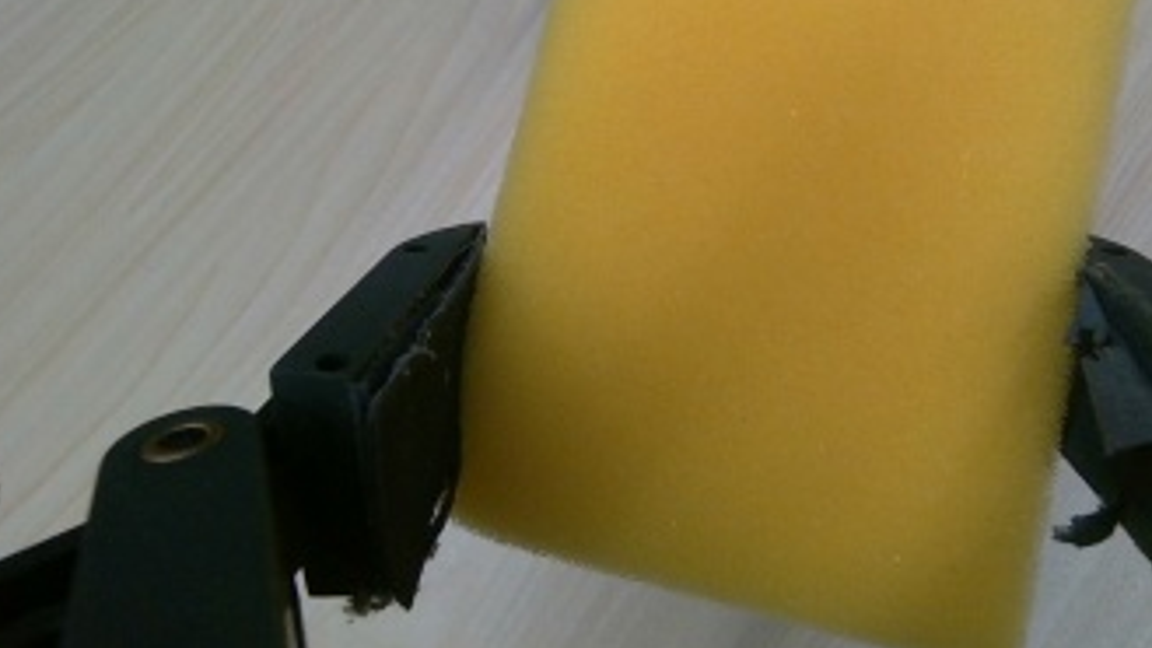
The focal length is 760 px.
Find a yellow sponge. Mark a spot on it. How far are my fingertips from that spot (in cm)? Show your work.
Where the fingertips would meet: pixel (754, 285), depth: about 11.4 cm
Yellow sponge: pixel (775, 302), depth: about 8.3 cm
Ahead = object depth - fingertip depth = 8.3 - 11.4 = -3.1 cm
Right of the fingertips: about 0.0 cm
Down from the fingertips: about 0.0 cm
Straight-line distance = sqrt(ahead^2 + right^2 + down^2) = sqrt((-3.1)^2 + 0.0^2 + 0.0^2) = 3.1 cm
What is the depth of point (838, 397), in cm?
8.1
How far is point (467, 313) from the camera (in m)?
0.09
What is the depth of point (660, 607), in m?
0.20
